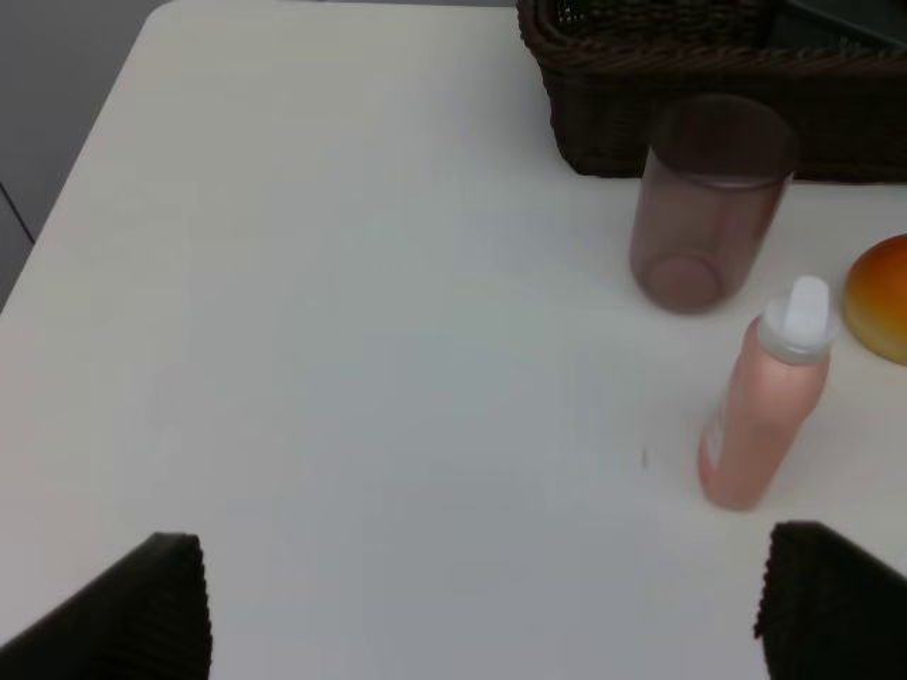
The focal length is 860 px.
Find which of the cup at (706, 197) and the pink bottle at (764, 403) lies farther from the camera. cup
